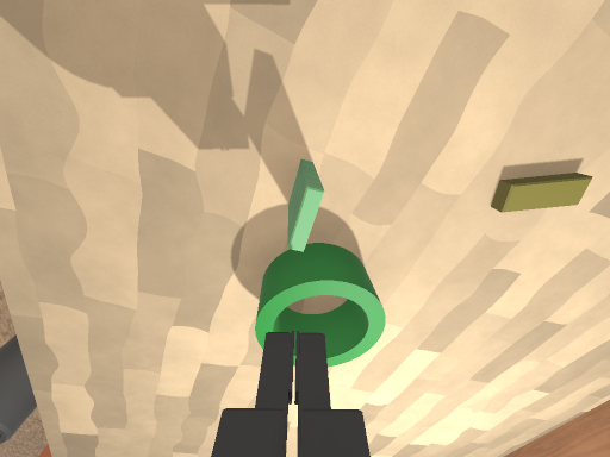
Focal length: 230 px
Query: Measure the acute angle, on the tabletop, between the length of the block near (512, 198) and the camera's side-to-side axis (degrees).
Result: 5
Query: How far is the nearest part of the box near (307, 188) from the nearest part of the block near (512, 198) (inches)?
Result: 5.8
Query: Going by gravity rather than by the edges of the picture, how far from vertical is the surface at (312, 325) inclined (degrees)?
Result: 0
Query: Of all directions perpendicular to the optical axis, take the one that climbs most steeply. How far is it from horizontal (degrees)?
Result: 29
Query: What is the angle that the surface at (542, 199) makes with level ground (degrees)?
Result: 0
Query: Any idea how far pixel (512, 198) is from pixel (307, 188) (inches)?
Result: 6.6
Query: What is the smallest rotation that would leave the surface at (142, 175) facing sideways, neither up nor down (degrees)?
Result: 90
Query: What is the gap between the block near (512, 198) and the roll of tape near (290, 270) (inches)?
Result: 4.5
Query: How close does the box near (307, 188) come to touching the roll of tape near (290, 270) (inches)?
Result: 1.4
